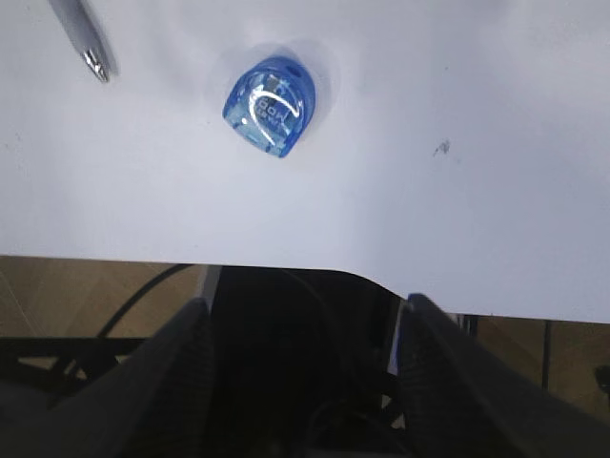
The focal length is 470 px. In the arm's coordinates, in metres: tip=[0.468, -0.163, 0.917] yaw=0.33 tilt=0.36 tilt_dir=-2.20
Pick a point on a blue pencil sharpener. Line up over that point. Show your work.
Blue pencil sharpener: at (270, 105)
Going straight down, the gripper lands at: (375, 117)
Gap right in the image ≈ -0.044 m
Gap up in the image ≈ 0.009 m
Image right, in the arm's axes = (cos(yaw), sin(yaw)) = (cos(0.33), sin(0.33)) = (0.946, 0.324)
Image up, in the arm's axes = (-sin(yaw), cos(yaw)) = (-0.324, 0.946)
Move = gap right × image right + gap up × image up = -0.044 × (0.946, 0.324) + 0.009 × (-0.324, 0.946) = (-0.045, -0.006) m
Goal = tip + move = (0.468, -0.163) + (-0.045, -0.006) = (0.423, -0.169) m
Distance to move = √((-0.045)² + (-0.006)²) = 0.045 m
Lined up before the move (within 0.02 m)? 0.045 ≥ 0.02, so no
